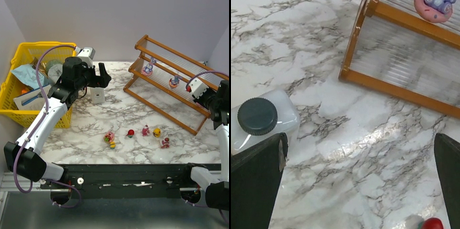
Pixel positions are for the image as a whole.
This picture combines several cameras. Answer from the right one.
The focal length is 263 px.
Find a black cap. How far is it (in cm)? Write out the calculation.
Pixel: (258, 119)
Endpoints: (249, 99), (266, 133)
Apparent size = √((266 - 249)² + (133 - 99)²) = 38 px
True size ≈ 3.6 cm
Distance = focal length · true size / apparent size = 263 · 3.6 / 38 = 24.9 cm
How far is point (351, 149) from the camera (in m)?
0.45
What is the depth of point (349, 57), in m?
0.46
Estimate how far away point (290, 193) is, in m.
0.40
